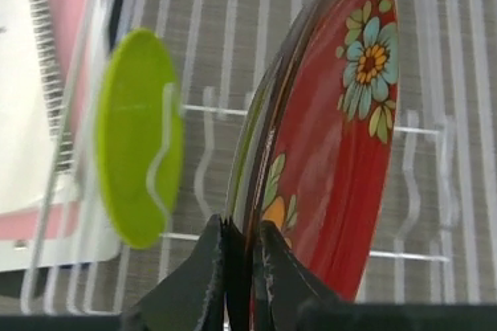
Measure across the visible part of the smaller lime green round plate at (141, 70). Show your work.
True size ≈ 14.1 cm
Edges: (139, 29), (139, 248)
Size in the image = 248 − 29 = 219 px
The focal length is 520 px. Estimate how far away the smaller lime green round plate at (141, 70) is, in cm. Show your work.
Distance from the camera = focal length × true size ÷ size in the image = 520 × 14.1 ÷ 219 = 33.5 cm
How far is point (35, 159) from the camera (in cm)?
40.0
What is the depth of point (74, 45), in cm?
44.9
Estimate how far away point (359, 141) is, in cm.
23.1
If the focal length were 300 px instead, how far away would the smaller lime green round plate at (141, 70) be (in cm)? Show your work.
Distance from the camera = focal length × true size ÷ size in the image = 300 × 14.1 ÷ 219 = 19.3 cm
